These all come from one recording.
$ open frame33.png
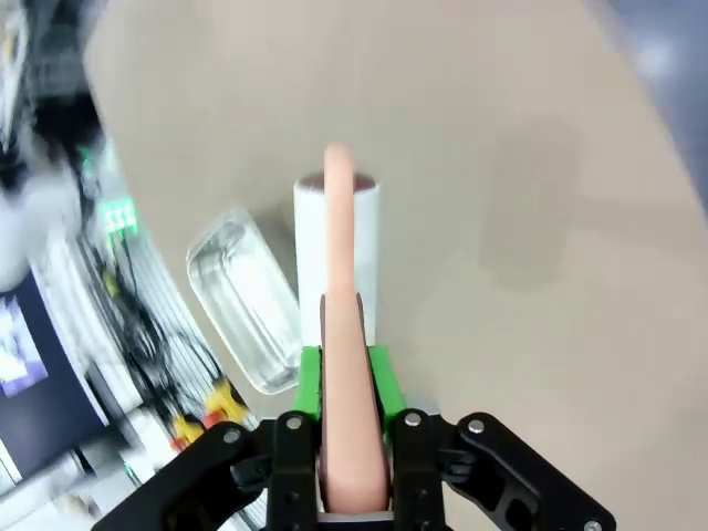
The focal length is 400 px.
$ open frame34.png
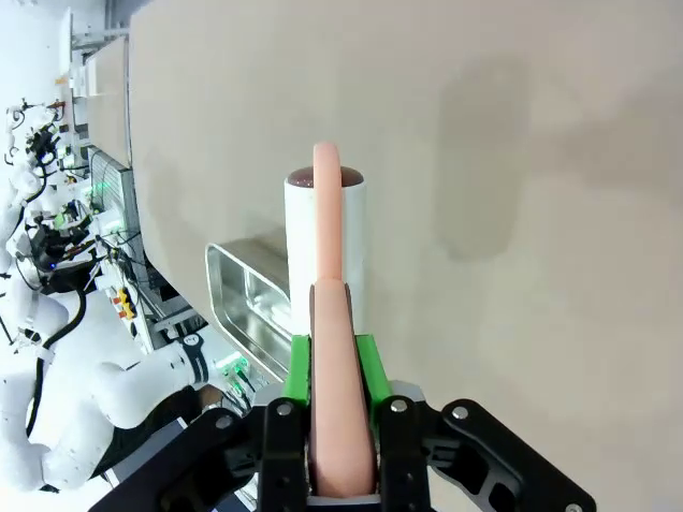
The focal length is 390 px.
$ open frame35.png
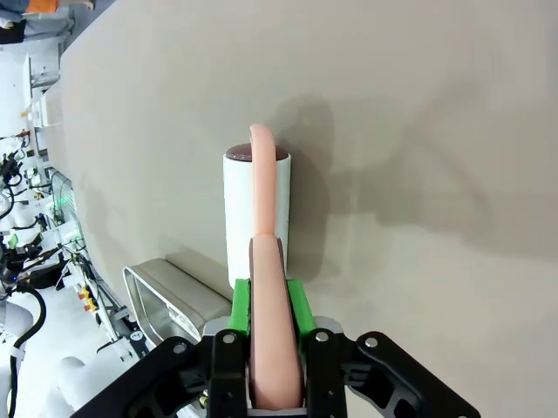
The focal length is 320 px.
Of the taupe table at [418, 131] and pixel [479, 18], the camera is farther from the taupe table at [418, 131].
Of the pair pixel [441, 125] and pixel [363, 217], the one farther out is pixel [363, 217].
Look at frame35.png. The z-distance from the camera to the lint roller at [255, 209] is 16.9 cm.
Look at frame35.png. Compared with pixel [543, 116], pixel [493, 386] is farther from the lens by 5.1 cm.
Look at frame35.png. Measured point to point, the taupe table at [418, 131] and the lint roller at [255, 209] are 9.7 cm apart.
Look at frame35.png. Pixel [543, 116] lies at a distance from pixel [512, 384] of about 16.6 cm.
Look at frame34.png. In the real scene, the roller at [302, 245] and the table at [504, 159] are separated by 14.9 cm, point to point.
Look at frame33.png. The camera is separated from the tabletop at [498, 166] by 31.1 cm.
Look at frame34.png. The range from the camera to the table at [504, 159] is 23.8 cm.
